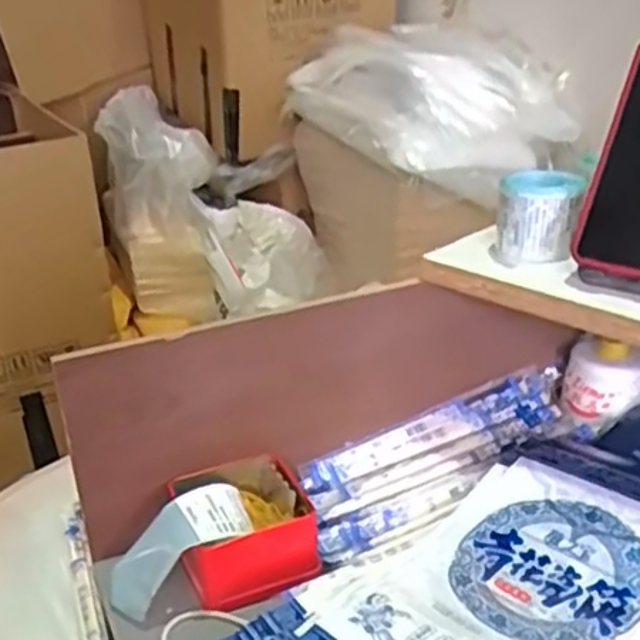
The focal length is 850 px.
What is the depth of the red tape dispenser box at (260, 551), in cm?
66.1
